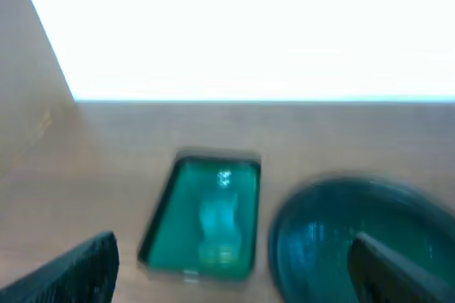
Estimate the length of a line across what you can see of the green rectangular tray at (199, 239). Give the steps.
True size ≈ 19.6 cm
Opposite edges: (158, 206), (257, 219)
Apparent size = √((257 - 158)² + (219 - 206)²) = 100 px
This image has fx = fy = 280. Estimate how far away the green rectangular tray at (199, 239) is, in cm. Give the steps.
Distance = focal length · true size / apparent size = 280 · 19.6 / 100 = 54.9 cm
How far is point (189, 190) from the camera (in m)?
0.591
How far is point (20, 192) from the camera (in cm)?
60.1
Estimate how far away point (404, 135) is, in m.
0.722
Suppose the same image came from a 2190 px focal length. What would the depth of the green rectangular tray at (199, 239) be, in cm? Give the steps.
Distance = focal length · true size / apparent size = 2190 · 19.6 / 100 = 429.2 cm
